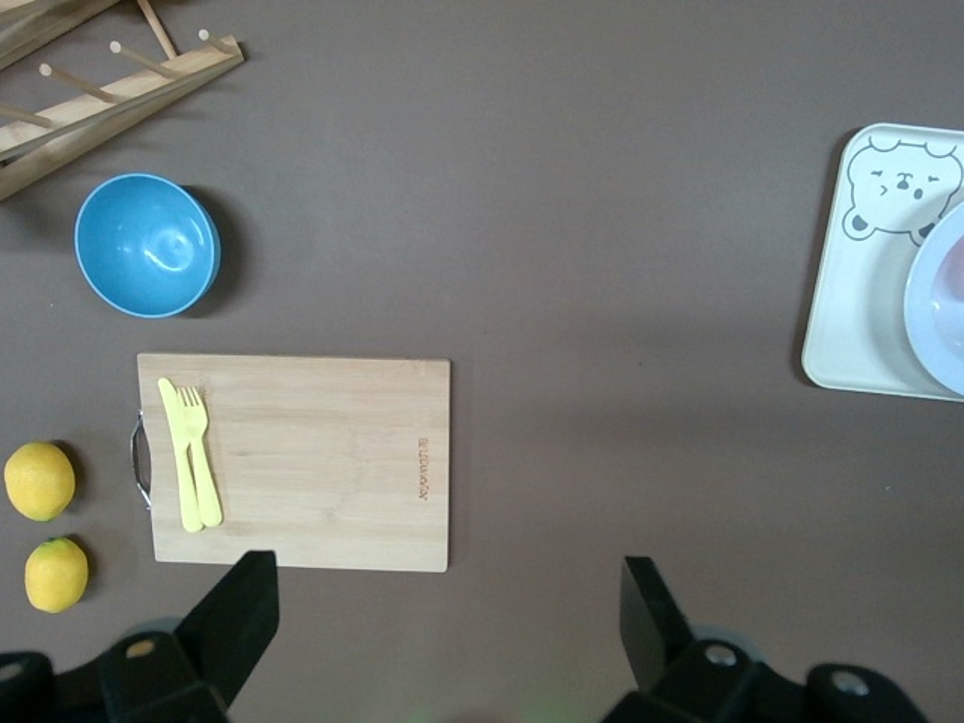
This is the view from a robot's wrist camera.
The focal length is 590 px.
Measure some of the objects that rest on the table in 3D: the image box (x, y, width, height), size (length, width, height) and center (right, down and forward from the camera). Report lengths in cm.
- blue bowl: [75, 173, 145, 145], [12.8, 12.6, 5.1], [-32.5, -11.3, 58.0] cm

